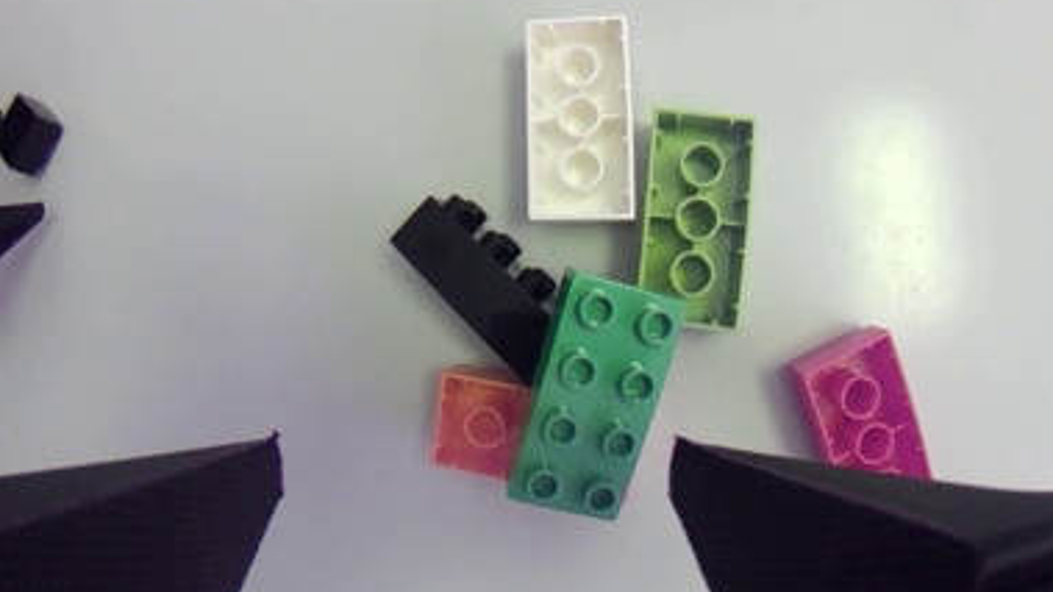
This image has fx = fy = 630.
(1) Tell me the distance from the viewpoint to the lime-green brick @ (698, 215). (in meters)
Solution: 0.180 meters.
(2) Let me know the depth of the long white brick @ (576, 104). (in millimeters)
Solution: 183 millimeters.
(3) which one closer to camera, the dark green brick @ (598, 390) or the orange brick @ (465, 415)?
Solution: The dark green brick.
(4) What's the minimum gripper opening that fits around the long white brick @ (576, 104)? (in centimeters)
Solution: 3.2 centimeters.
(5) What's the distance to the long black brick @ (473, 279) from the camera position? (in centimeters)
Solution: 18.1 centimeters.
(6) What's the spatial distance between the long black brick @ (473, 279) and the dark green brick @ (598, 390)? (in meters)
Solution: 0.049 meters.
